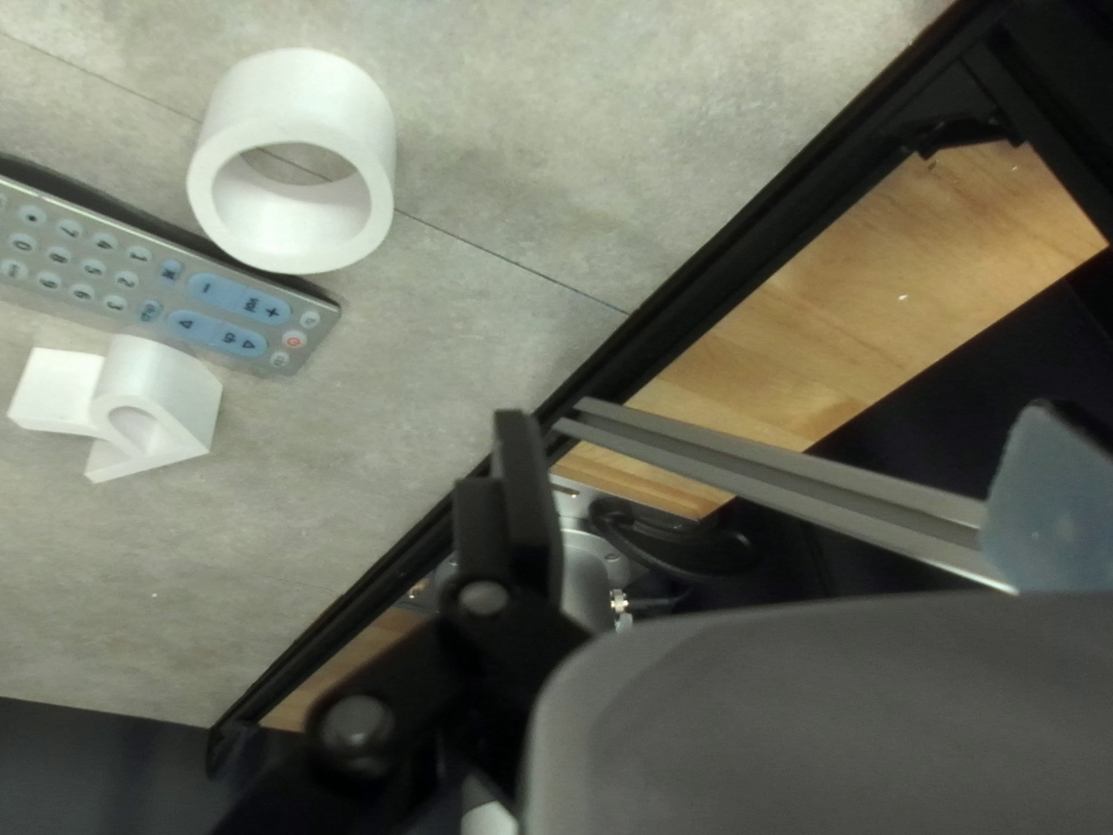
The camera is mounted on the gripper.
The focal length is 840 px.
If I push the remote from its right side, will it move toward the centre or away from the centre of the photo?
away from the centre

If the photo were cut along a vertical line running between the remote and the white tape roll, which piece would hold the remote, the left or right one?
left

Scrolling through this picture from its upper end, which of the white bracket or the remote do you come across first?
the remote

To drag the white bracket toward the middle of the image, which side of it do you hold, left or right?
right

